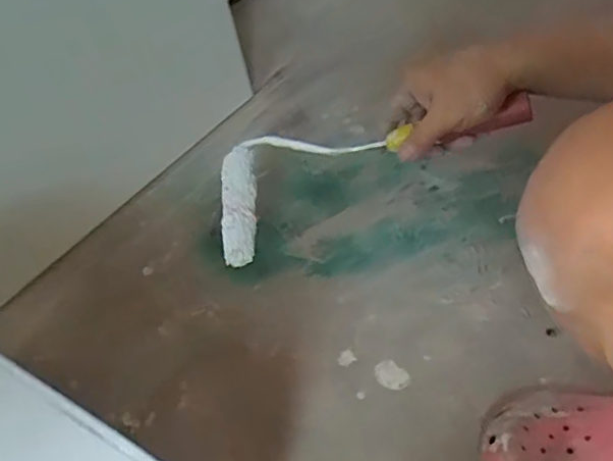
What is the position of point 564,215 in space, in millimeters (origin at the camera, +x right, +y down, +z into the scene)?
(131, -7, 290)

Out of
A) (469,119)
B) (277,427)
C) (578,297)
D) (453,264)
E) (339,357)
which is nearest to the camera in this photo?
(578,297)

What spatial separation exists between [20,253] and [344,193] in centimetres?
45.0

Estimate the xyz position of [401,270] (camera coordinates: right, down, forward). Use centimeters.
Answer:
(12.1, 5.1, 72.7)

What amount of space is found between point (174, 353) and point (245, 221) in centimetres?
18.7

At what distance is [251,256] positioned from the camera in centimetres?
57.1

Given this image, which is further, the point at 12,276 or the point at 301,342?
the point at 12,276

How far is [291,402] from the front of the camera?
1.964ft

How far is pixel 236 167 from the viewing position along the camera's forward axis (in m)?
0.582

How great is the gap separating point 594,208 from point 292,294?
45.6 centimetres

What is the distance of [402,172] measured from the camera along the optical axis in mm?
832

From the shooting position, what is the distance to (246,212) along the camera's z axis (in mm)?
571

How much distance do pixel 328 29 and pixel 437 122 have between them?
831mm

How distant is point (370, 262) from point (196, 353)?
248 millimetres

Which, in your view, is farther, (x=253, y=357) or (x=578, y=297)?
(x=253, y=357)

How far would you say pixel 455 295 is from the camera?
2.293 feet

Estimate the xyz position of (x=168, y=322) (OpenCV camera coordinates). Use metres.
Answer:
(-0.162, 0.108, 0.663)

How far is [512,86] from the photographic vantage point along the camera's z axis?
17.76 inches

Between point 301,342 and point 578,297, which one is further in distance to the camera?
point 301,342

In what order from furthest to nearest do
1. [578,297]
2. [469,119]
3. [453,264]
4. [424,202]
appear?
1. [424,202]
2. [453,264]
3. [469,119]
4. [578,297]

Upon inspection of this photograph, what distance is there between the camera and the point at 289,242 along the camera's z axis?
2.490ft

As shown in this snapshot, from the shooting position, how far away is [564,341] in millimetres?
656

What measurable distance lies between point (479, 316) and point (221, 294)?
308 millimetres
